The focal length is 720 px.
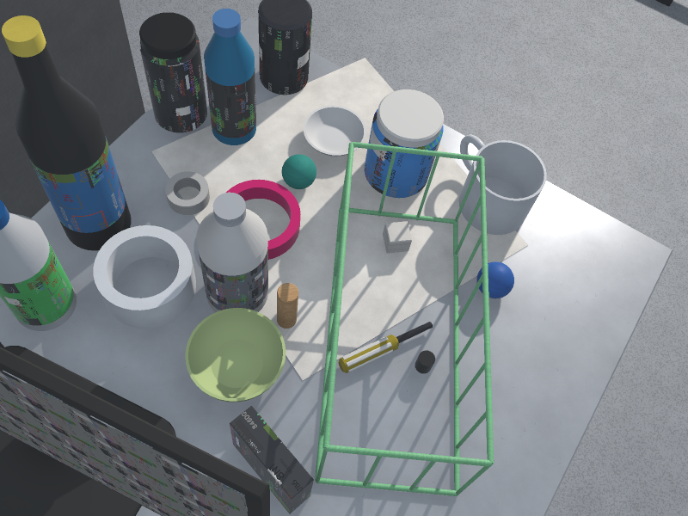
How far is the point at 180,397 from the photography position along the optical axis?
0.76 m

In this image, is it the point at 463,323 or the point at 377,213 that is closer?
the point at 463,323

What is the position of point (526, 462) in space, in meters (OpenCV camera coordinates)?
(0.192, 0.215, 0.757)

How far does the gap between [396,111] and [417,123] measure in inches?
1.10

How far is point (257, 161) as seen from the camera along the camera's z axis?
0.91 metres

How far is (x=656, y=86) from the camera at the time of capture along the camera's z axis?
7.222 feet

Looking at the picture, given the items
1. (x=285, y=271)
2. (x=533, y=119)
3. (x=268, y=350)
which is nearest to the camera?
(x=268, y=350)

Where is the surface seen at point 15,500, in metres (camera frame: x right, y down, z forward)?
(-0.313, 0.231, 0.686)

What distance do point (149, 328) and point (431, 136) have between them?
0.38 meters

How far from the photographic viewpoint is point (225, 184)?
0.89 m

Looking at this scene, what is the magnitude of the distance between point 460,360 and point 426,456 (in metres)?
0.21

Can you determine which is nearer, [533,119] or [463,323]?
[463,323]

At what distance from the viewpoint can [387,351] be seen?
78.8cm

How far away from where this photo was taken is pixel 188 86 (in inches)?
33.62

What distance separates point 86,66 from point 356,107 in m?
0.54

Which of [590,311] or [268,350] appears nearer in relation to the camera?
[268,350]

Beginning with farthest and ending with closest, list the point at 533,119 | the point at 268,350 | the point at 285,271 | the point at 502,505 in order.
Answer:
the point at 533,119
the point at 285,271
the point at 268,350
the point at 502,505

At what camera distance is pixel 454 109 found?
2.08 m

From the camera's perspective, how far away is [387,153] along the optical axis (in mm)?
831

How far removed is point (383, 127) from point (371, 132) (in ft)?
0.12

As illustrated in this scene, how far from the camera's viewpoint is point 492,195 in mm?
829

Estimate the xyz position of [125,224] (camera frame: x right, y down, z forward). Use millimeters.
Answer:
(-253, -38, 836)

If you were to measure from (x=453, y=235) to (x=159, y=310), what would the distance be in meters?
0.36
